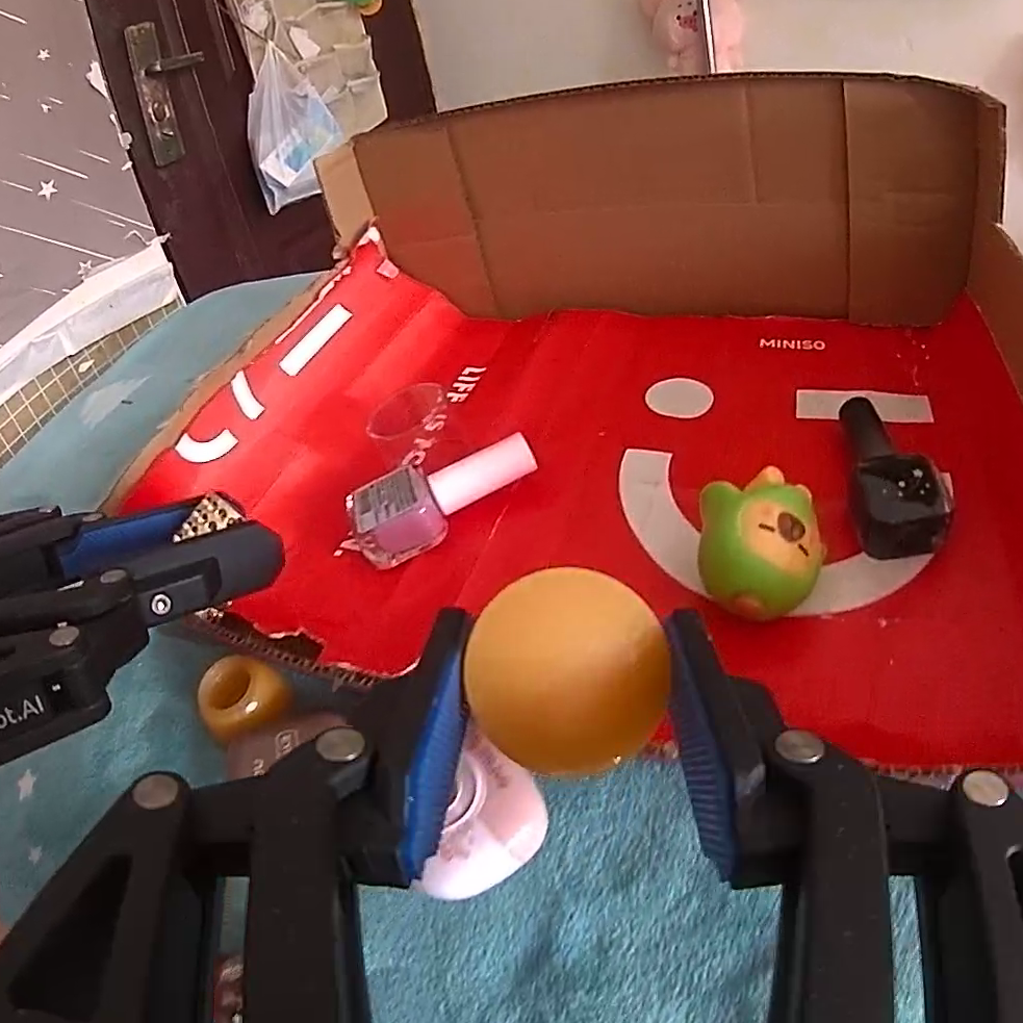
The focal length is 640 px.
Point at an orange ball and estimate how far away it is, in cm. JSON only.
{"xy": [567, 656], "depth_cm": 10.6}
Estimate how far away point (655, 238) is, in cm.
33.0
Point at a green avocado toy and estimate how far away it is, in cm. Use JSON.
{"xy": [759, 543], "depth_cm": 18.1}
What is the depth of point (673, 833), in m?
0.153
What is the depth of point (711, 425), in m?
0.280
